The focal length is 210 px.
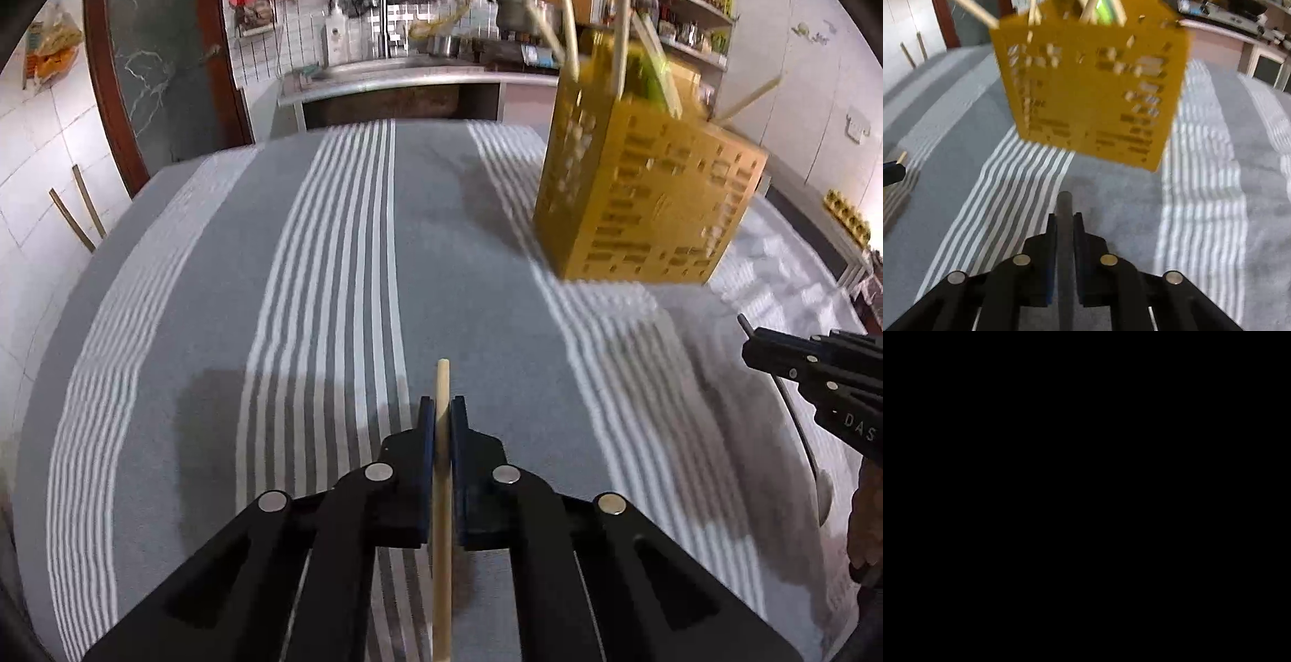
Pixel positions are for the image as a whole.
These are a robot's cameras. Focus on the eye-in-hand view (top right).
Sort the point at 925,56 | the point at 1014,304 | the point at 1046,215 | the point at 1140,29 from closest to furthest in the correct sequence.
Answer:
1. the point at 1014,304
2. the point at 1140,29
3. the point at 1046,215
4. the point at 925,56

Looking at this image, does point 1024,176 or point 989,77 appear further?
point 989,77

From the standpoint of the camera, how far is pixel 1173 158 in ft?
0.693

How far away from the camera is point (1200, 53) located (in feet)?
2.888

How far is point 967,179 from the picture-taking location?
7.77 inches

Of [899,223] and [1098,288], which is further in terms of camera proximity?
[899,223]

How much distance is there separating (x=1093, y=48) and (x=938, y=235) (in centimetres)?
20.7

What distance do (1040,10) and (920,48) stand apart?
179.9 cm

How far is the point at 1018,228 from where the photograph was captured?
16.7cm

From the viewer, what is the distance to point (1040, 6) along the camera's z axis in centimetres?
17.1

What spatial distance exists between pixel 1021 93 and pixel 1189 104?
22.6 cm

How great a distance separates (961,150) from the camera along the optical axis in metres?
0.221

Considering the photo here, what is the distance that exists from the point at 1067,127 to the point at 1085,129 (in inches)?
0.72

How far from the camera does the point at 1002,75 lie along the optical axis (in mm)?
171

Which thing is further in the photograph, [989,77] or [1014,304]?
[989,77]

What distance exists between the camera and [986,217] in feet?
0.562

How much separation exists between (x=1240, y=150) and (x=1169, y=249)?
164 mm

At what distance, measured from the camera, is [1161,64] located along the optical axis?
0.412ft

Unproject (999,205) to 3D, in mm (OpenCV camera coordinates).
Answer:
(-79, 37, 180)

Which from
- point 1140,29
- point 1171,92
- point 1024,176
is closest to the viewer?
point 1140,29

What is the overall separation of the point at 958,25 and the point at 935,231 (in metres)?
1.710

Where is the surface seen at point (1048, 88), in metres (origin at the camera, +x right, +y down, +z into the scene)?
(-0.031, -0.065, 0.170)

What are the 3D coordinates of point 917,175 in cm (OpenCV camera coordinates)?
(-20.2, 1.3, 19.7)
